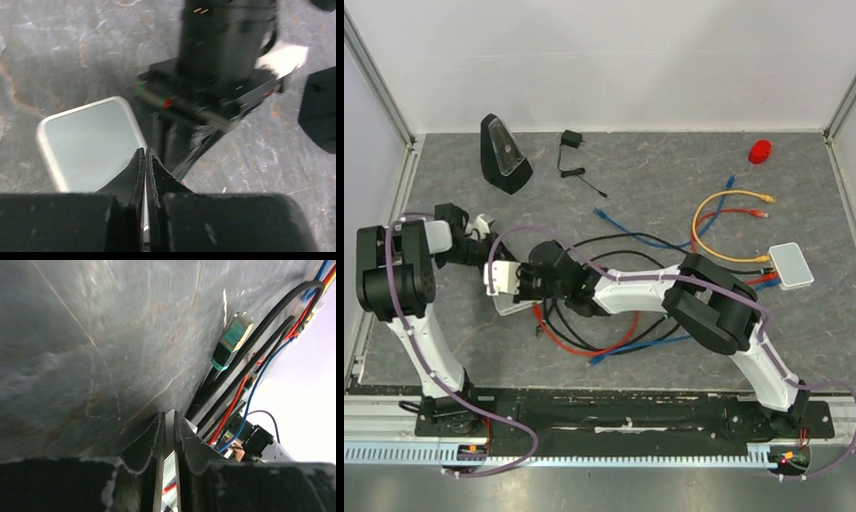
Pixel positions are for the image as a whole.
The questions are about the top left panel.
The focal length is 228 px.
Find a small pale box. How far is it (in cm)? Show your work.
Pixel: (84, 141)
Endpoints: (46, 163), (138, 128)
Apparent size = √((138 − 46)² + (163 − 128)²) = 98 px
Actual size ≈ 8.1 cm
Depth = focal length × actual size ÷ apparent size = 228 × 8.1 ÷ 98 = 18.8 cm
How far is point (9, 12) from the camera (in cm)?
17.8
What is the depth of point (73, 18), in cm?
20.0
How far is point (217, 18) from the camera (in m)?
0.128
